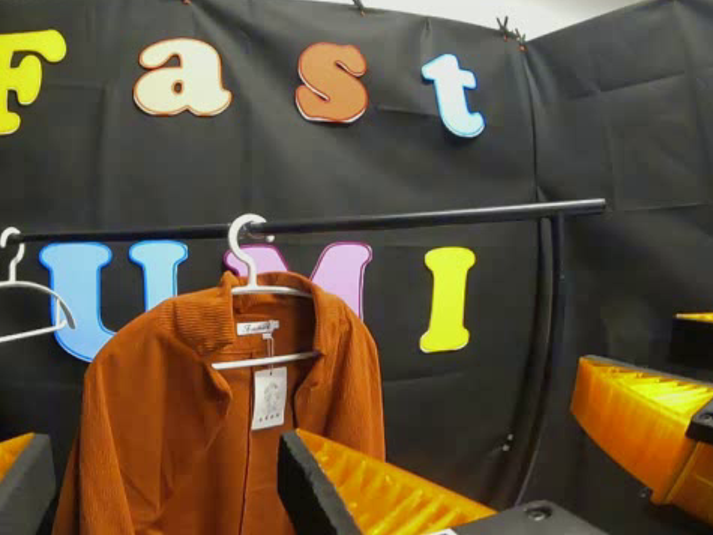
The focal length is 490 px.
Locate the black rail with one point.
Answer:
(407, 218)

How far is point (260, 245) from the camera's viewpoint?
3.455ft

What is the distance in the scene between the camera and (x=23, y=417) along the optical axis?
0.863m

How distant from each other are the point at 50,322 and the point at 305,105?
2.762 ft

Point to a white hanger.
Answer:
[245, 257]

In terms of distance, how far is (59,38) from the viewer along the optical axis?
0.897 m

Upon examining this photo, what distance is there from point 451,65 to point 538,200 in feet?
1.588

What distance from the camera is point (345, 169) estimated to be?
1.136m

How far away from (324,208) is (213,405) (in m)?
0.691

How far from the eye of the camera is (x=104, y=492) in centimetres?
42.5

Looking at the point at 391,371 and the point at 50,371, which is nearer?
the point at 50,371

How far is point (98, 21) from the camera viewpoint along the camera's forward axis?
0.943 meters

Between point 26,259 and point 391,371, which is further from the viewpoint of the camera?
point 391,371

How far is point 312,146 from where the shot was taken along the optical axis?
111.2cm

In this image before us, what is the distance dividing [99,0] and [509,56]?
3.948 feet

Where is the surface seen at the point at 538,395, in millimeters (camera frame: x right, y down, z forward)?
(579, 427, 1331)

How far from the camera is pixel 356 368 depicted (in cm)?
61.7

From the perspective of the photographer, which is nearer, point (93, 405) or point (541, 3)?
point (93, 405)

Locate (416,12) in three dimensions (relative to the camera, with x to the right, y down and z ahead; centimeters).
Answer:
(26.2, -86.7, 131.8)
